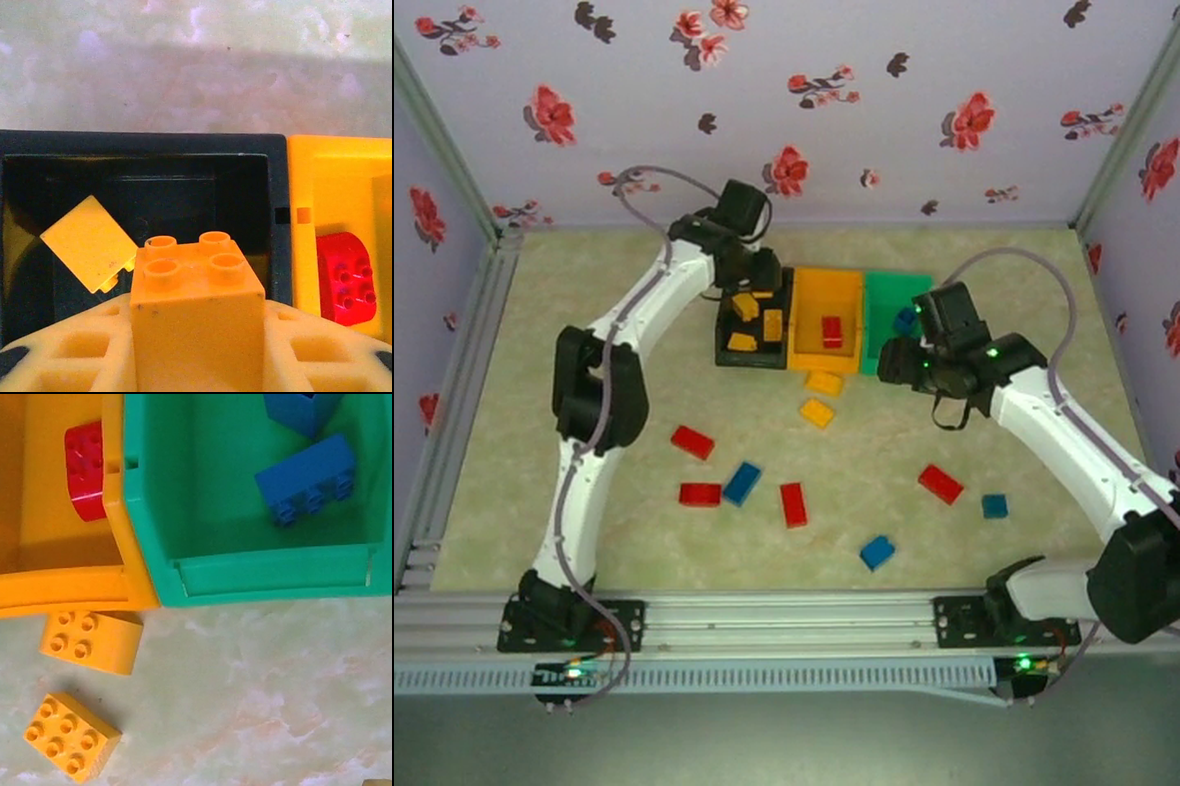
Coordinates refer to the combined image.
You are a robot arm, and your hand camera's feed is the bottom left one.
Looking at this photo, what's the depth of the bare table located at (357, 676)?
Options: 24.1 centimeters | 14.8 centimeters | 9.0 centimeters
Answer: 24.1 centimeters
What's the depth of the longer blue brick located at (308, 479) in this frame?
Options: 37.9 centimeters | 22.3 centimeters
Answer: 22.3 centimeters
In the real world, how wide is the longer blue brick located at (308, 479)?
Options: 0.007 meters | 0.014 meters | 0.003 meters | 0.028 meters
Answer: 0.028 meters
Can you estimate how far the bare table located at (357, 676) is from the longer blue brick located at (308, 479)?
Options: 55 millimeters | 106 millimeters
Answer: 106 millimeters
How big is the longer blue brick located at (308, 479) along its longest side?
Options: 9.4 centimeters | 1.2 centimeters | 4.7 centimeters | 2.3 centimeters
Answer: 4.7 centimeters
